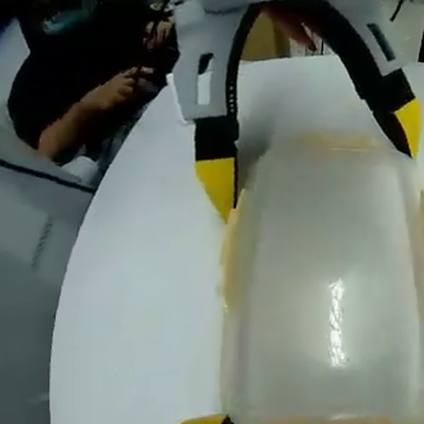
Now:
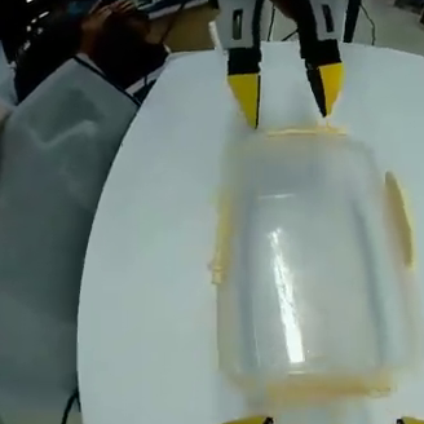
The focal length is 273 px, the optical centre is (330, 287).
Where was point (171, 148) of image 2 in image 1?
[109, 366]
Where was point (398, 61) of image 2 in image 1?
out of view
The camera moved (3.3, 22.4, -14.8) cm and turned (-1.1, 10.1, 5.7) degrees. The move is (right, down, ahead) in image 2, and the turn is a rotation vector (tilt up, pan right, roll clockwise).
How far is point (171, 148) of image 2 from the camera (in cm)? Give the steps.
Same point in image 1: (109, 366)
Lens distortion: too large to triangulate
Depth ≈ 24.7 cm
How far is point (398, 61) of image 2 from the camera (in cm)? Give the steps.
Same point in image 1: out of view, so can't triangulate
Depth ≈ 40.1 cm
